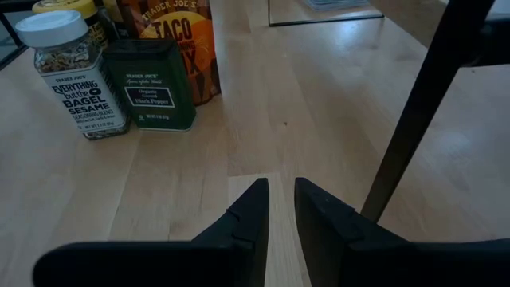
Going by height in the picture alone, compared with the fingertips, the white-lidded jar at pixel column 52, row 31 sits higher.
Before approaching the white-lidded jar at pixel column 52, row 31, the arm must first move 16 centimetres to the left and 7 centimetres up.
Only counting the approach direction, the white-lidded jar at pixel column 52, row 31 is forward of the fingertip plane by 11 centimetres.
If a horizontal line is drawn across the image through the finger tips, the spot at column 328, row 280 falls below it.
